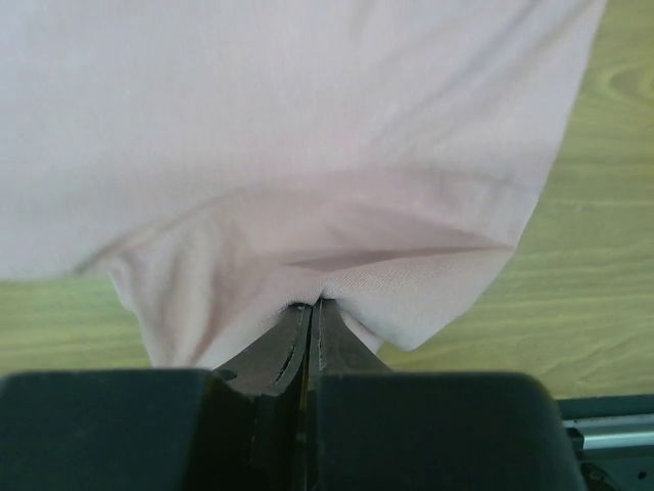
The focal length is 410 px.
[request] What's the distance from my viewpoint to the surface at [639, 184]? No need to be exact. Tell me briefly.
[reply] Around 22 cm.
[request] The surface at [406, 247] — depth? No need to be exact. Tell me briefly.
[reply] That's 22 cm.
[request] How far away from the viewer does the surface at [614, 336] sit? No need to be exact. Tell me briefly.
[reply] Maybe 25 cm.
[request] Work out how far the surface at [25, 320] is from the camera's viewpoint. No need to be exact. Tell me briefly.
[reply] It's 21 cm away.
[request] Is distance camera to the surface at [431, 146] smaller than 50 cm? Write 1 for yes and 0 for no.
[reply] 1
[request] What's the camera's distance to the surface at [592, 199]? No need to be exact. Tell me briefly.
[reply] The surface at [592, 199] sits about 22 cm away.
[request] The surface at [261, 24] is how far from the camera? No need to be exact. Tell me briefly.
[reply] The surface at [261, 24] sits about 19 cm away.
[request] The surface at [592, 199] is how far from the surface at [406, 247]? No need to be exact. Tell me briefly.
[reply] Estimated: 11 cm.
